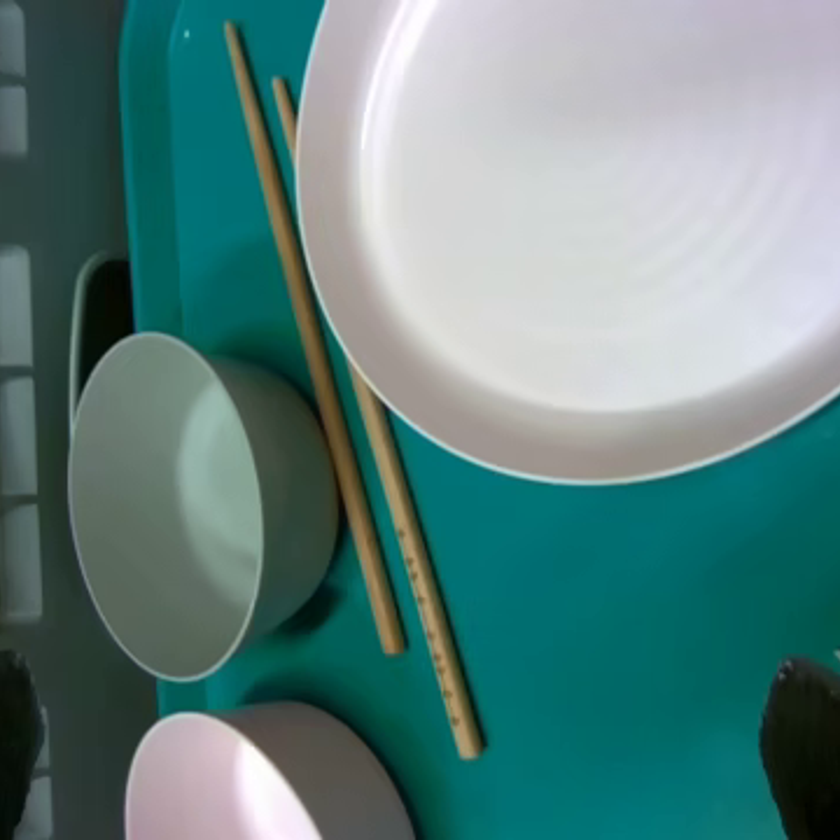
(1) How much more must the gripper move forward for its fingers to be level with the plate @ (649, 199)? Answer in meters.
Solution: The plate is 0.128m ahead.
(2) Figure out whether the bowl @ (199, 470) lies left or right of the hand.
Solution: Confirmed: left.
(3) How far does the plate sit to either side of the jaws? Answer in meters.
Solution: 0.064m to the right, roughly.
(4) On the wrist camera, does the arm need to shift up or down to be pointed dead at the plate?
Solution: Up, in the camera frame.
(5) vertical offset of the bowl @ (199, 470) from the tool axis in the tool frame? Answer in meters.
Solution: It's 0.081m down.
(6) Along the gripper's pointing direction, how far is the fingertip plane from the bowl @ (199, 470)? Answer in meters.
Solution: I'd say 0.207m.
